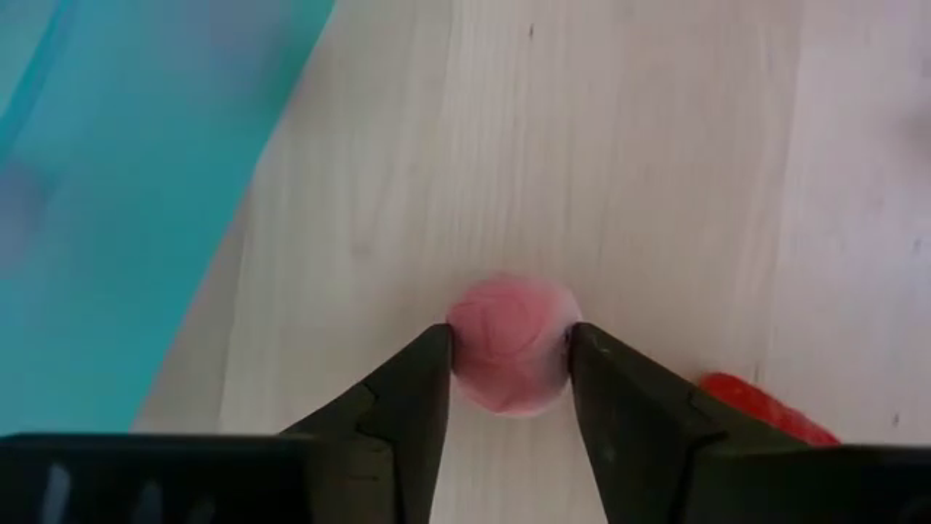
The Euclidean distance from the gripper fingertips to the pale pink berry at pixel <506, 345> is 0.2 in.
